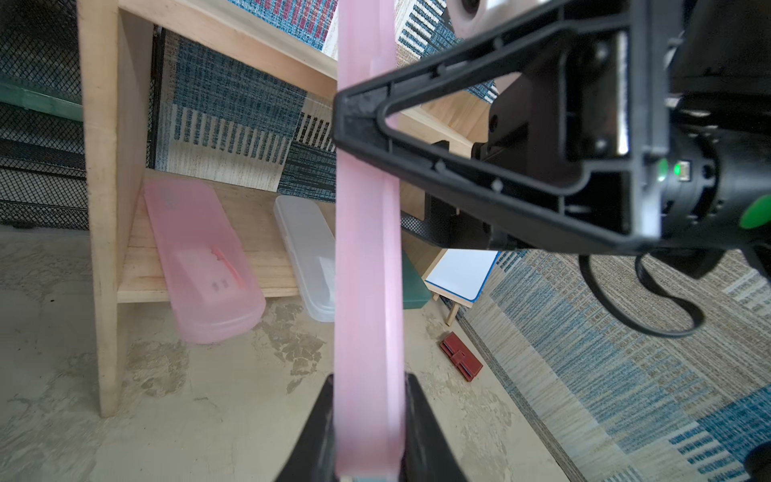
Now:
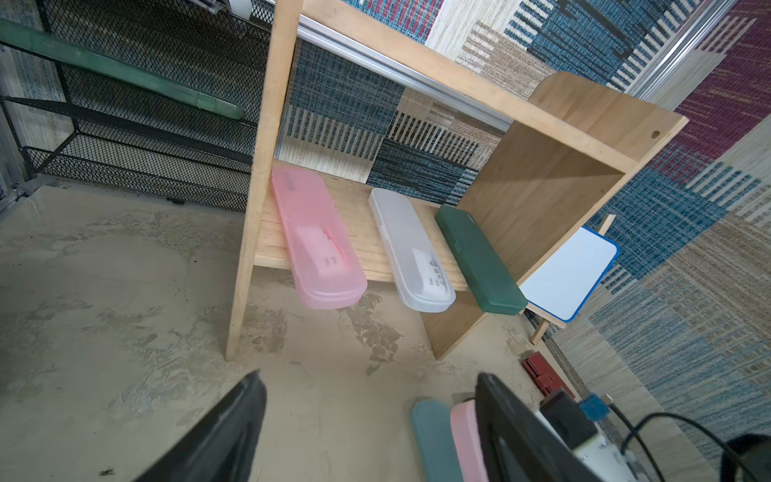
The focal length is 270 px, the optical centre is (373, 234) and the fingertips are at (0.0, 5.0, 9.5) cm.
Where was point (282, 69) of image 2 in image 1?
[107, 71]
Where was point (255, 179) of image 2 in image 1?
[95, 204]
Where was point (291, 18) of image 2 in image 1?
[105, 11]
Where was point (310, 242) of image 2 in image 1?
[193, 266]
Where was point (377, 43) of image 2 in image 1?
[228, 46]
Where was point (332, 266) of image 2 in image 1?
[222, 290]
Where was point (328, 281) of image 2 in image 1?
[217, 309]
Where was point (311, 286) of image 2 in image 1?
[193, 319]
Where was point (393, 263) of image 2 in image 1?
[298, 276]
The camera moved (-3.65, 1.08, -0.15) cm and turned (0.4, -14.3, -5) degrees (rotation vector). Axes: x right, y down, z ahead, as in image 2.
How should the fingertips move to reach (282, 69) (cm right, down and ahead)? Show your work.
Match in image 1: (107, 71)
Lens distortion: small
Without the rotation = (107, 71) rotated by (-0.4, 14.3, 5) degrees = (228, 85)
Disparity in x = 228 - 282 = -54 px
Pixels from centre = 228 - 373 = -145 px
Depth = (focal length * move right - pixels from centre * move ahead) / disparity = (270 * (-3.65) - (-145) * (-0.15)) / (-54) = (-985.5 - 21.75) / (-54) = -1007.25 / (-54) = 18.7 cm
Right of the camera ~ -6.3 cm
Down from the camera ~ -10.7 cm
Offset = (right, down, depth) - fingertips = (-6.3, -10.7, 18.7) - (0.0, 5.0, 9.5) = (-6.3, -15.7, 9.2) cm
Would closing now pinch that exact spot? no
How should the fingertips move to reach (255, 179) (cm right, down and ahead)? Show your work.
Match in image 1: (95, 204)
Lens distortion: small
Without the rotation = (95, 204) rotated by (-0.4, 14.3, 5) degrees = (210, 194)
Disparity in x = 210 - 255 = -45 px
Pixels from centre = 210 - 373 = -163 px
Depth = (focal length * move right - pixels from centre * move ahead) / disparity = (270 * (-3.65) - (-163) * (-0.15)) / (-45) = (-985.5 - 24.45) / (-45) = -1009.95 / (-45) = 22.4 cm
Right of the camera ~ -9.8 cm
Down from the camera ~ -4.2 cm
Offset = (right, down, depth) - fingertips = (-9.8, -4.2, 22.4) - (0.0, 5.0, 9.5) = (-9.8, -9.2, 12.9) cm
Would closing now pinch that exact spot? no
